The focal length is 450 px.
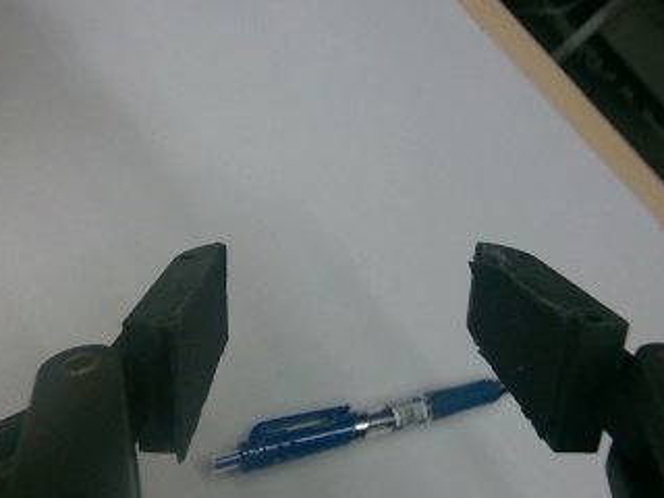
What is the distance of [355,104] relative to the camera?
10.30 inches

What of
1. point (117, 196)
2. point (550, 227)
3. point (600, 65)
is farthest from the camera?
point (600, 65)

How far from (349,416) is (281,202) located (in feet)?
0.33

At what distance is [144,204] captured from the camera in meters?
0.19

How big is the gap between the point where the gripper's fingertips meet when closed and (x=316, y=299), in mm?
92

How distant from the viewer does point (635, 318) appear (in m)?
0.29

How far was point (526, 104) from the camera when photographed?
1.095 ft

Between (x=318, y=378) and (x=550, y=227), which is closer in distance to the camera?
(x=318, y=378)

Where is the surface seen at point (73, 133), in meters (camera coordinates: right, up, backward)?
(-0.110, 0.049, -0.185)

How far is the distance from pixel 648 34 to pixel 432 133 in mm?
1432

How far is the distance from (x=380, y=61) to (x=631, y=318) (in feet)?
0.73

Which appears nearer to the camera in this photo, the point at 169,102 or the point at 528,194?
the point at 169,102

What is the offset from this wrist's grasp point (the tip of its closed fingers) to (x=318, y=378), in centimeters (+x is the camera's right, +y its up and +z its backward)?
(-0.9, -4.8, -7.6)

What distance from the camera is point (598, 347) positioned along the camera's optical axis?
6.8 centimetres

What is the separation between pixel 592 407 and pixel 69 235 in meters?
0.17

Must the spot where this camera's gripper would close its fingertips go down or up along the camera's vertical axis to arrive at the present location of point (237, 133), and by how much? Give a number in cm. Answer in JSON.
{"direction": "up", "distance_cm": 6.3}

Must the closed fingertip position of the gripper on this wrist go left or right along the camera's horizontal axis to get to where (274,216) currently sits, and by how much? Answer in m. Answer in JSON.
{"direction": "left", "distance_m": 0.030}

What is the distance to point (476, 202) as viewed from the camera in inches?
10.66

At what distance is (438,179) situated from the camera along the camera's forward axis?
0.871ft

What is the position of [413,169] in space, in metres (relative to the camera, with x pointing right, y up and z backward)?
(0.047, 0.046, -0.261)

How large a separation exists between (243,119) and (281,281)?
8.7 cm

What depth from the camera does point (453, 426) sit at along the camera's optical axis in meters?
0.21

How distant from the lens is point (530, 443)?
0.724 ft

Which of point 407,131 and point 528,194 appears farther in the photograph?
point 528,194

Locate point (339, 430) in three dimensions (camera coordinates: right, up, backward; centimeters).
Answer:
(0.3, -7.0, -17.4)

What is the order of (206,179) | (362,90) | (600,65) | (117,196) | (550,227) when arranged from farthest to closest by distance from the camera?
(600,65) → (550,227) → (362,90) → (206,179) → (117,196)

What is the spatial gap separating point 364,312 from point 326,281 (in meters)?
0.02
